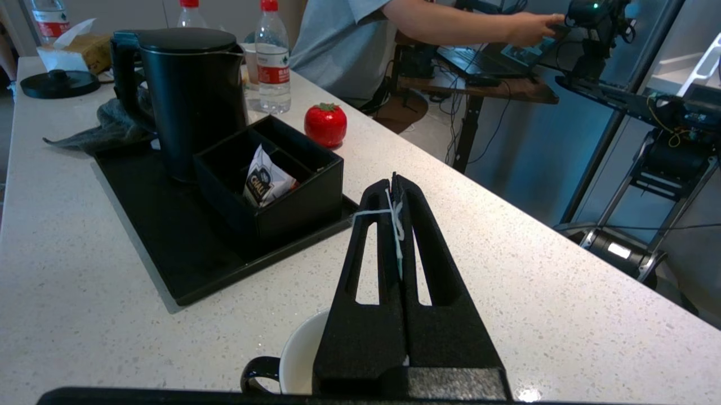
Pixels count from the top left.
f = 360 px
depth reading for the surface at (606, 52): 107.5 centimetres.
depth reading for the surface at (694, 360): 33.8 centimetres.
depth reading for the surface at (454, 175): 59.2 centimetres.
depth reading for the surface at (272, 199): 40.1 centimetres.
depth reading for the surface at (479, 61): 133.4 centimetres.
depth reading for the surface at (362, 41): 113.2 centimetres.
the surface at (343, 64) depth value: 118.3 centimetres.
